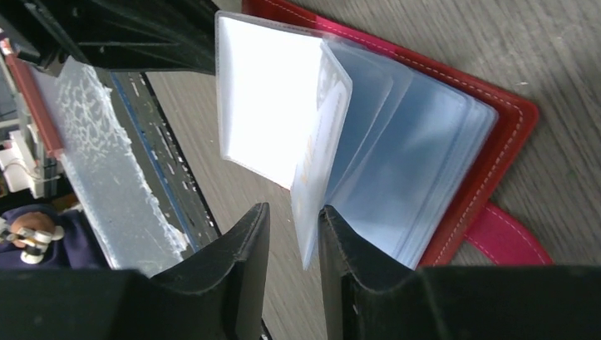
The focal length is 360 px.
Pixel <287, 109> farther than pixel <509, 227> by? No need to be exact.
45mm
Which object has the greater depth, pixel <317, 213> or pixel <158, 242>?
pixel <158, 242>
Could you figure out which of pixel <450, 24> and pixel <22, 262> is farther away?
pixel <22, 262>
